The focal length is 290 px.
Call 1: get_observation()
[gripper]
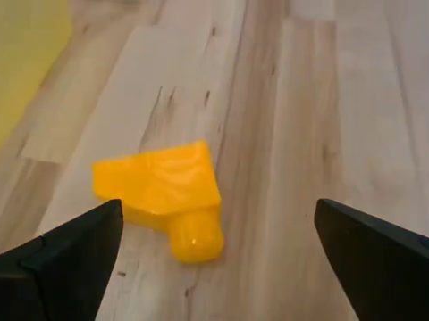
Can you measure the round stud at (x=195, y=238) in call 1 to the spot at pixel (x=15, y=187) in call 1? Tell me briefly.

Approximately 12.8 centimetres.

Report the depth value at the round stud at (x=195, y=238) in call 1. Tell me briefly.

13.8 centimetres or so.

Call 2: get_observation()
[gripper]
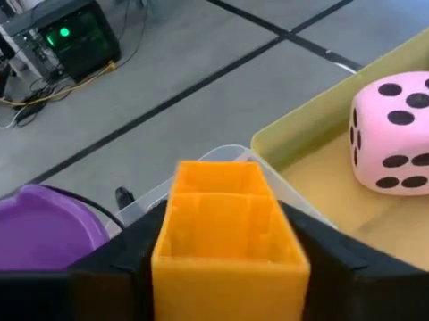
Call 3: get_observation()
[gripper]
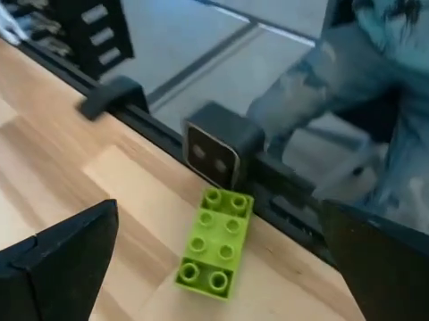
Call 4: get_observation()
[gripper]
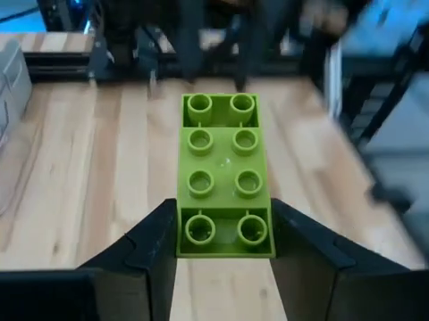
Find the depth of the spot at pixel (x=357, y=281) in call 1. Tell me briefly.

I'd estimate 8.7 centimetres.

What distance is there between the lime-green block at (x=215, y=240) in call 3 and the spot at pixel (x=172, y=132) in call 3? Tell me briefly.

Roughly 10.9 centimetres.

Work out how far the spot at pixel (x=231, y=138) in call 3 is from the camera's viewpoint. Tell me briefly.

Roughly 16.2 centimetres.

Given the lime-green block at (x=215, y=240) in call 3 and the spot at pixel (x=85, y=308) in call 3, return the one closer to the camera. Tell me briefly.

Going with the spot at pixel (x=85, y=308) in call 3.

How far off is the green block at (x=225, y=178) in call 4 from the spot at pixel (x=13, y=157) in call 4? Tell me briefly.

I'd say 39.8 centimetres.

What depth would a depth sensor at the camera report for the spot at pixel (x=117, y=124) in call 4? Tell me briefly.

I'd estimate 45.1 centimetres.

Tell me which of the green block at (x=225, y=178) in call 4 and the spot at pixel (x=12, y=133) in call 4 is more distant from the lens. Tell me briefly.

The farther one is the spot at pixel (x=12, y=133) in call 4.

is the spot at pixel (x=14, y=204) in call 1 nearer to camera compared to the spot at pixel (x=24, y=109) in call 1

yes

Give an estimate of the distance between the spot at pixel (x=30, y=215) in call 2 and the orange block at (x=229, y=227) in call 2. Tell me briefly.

Somewhere around 15.9 centimetres.

